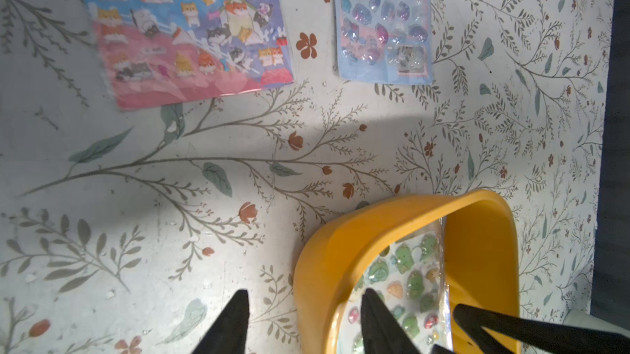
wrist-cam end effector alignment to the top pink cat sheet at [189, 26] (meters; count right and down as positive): -0.061, -0.095
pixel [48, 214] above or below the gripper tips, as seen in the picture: above
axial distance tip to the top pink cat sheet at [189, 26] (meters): 0.081
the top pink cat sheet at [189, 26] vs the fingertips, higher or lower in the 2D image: higher
